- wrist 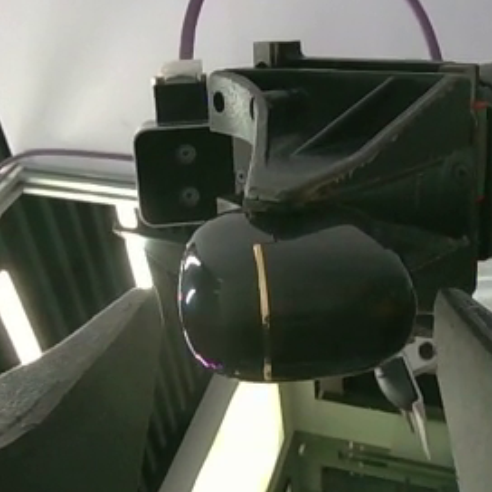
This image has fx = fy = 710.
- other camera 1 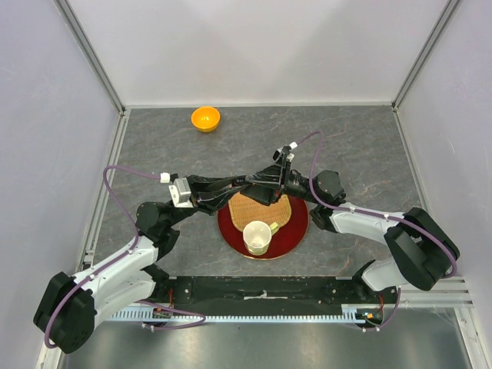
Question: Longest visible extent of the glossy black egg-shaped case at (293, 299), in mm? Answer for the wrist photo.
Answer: Approximately 44 mm.

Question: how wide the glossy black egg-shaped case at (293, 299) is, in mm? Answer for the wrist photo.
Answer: 27 mm, roughly.

